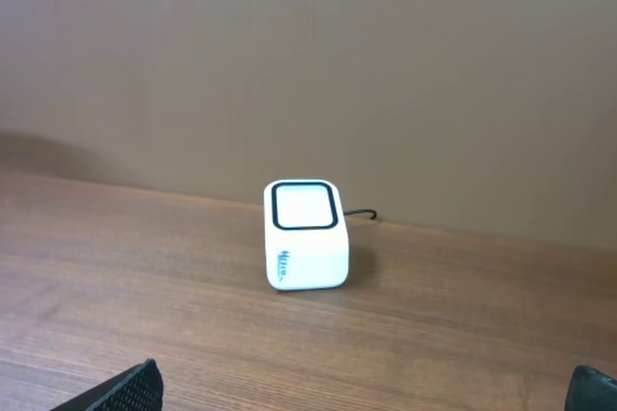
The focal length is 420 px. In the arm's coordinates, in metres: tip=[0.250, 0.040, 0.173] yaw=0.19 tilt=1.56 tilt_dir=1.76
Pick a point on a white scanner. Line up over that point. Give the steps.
White scanner: at (307, 234)
Where the gripper would land: below the image
Gap right in the image ~ -0.055 m
Gap up in the image ~ 0.332 m
Image right, in the arm's axes = (cos(yaw), sin(yaw)) = (cos(0.19), sin(0.19)) = (0.982, 0.189)
Image up, in the arm's axes = (-sin(yaw), cos(yaw)) = (-0.189, 0.982)
Move = gap right * image right + gap up * image up = -0.055 * (0.982, 0.189) + 0.332 * (-0.189, 0.982) = (-0.117, 0.316) m
Goal = tip + move = (0.250, 0.040) + (-0.117, 0.316) = (0.133, 0.356) m
Distance to move = sqrt((-0.117)**2 + 0.316**2) = 0.337 m
Lined up before the move (within 0.02 m)? 0.337 >= 0.02, so no
